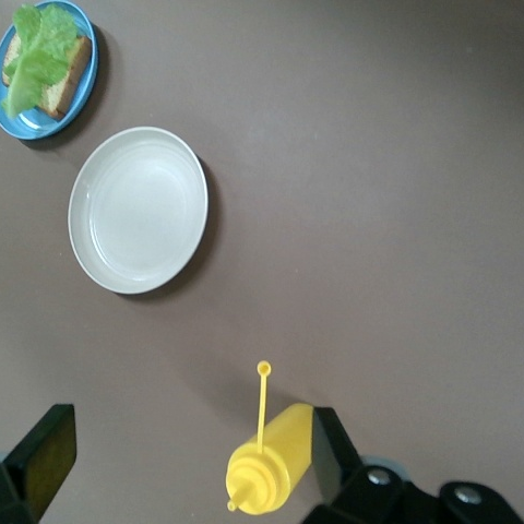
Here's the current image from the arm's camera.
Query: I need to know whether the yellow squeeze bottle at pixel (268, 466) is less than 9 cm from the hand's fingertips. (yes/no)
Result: No
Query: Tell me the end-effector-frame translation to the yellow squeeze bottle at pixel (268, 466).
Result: Right by 4.1 cm, down by 9.3 cm, forward by 11.4 cm
